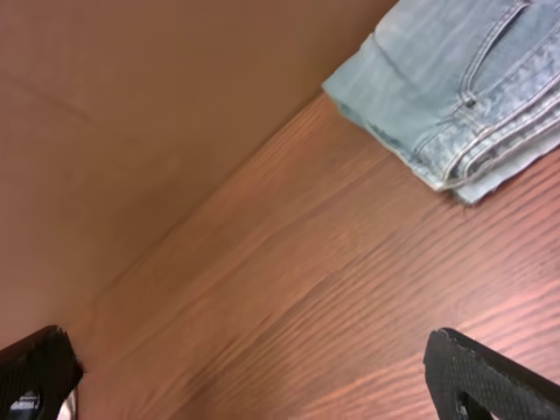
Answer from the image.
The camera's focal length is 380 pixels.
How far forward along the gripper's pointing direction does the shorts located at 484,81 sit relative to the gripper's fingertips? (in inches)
12.5 in

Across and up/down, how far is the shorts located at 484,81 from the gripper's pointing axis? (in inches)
right by 9.1 in, up by 1.3 in

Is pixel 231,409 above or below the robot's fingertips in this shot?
below

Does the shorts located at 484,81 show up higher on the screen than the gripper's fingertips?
yes

